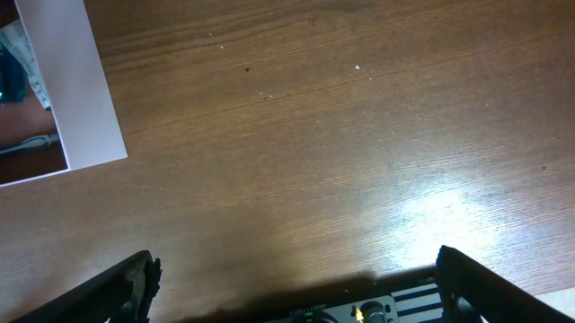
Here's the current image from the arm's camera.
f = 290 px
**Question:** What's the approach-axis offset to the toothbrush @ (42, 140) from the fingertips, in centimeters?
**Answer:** 24.2 centimeters along the approach axis.

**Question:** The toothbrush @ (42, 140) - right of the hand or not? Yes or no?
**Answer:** no

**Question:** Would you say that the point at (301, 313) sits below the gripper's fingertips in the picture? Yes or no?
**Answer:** Yes.

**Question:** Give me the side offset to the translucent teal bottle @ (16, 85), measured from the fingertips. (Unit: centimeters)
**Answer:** 29.1 centimeters left, more or less.

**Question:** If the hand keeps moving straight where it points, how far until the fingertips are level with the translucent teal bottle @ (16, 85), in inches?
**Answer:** Estimated 9.6 inches.

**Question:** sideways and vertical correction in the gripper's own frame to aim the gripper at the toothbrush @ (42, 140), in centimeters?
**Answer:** Move the gripper 28.4 centimeters left and 4.7 centimeters down.

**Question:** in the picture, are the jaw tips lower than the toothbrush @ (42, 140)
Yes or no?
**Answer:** Yes.

